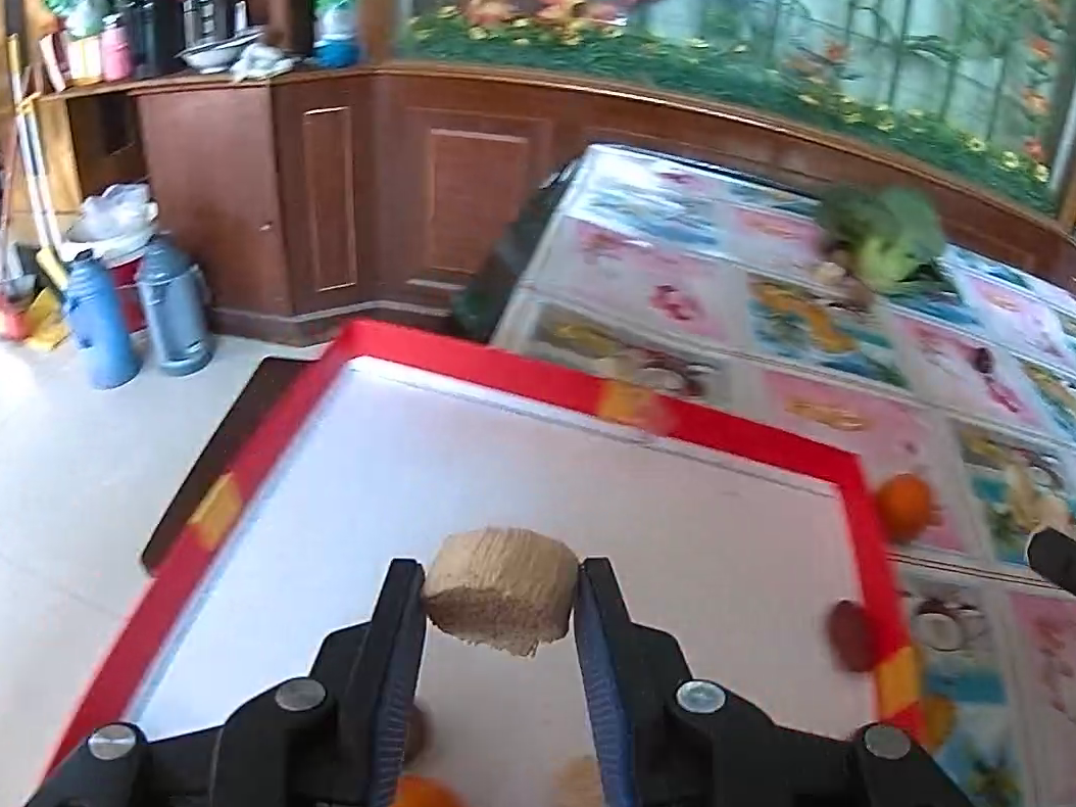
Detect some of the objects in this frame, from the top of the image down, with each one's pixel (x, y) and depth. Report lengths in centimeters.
- pink bottle: [116, 58], 116.9 cm
- green broccoli: [892, 234], 45.4 cm
- blue thermos: [169, 287], 135.1 cm
- blue thermos: [92, 309], 129.7 cm
- orange fruit: [906, 507], 25.3 cm

